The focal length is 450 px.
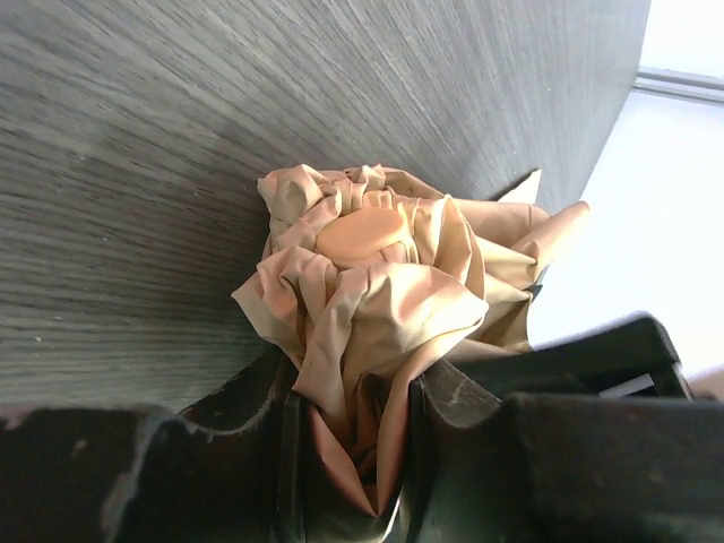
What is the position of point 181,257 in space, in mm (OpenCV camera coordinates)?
(-47, -4, 114)

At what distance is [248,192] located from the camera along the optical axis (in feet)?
0.409

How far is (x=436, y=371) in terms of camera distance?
0.317 ft

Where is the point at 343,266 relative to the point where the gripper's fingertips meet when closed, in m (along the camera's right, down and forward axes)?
(-0.001, -0.020, -0.047)

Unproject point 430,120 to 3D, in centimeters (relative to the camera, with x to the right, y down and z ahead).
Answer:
(3.0, -6.7, 19.5)

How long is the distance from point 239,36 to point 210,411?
0.084m

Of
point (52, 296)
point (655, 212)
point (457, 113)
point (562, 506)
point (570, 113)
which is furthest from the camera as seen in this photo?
point (655, 212)

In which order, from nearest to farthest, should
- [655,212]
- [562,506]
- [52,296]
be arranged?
[562,506]
[52,296]
[655,212]

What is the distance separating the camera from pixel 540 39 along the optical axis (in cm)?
26.8

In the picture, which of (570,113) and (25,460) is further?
(570,113)

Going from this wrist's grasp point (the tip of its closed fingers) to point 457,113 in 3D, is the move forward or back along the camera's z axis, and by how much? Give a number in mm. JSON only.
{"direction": "forward", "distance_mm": 66}

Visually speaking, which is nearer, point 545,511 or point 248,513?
point 545,511

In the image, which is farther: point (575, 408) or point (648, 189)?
point (648, 189)

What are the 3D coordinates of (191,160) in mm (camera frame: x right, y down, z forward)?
(-41, -27, 106)

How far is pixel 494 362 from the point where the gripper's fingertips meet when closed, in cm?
6.6

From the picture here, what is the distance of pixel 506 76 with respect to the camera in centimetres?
24.6

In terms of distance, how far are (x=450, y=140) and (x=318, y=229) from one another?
13.5cm

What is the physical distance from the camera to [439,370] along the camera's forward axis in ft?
0.320

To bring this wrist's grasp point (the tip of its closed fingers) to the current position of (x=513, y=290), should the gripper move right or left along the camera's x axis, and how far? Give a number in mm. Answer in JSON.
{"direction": "right", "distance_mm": 60}

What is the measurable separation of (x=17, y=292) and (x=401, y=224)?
0.266ft

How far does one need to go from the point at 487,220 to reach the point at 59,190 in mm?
151

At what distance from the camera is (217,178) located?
0.114 m

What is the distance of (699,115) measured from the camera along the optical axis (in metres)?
0.683

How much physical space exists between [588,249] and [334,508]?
72.9cm

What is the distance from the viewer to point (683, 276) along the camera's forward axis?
654mm

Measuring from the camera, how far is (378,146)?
16.9cm

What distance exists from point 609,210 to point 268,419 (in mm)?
770
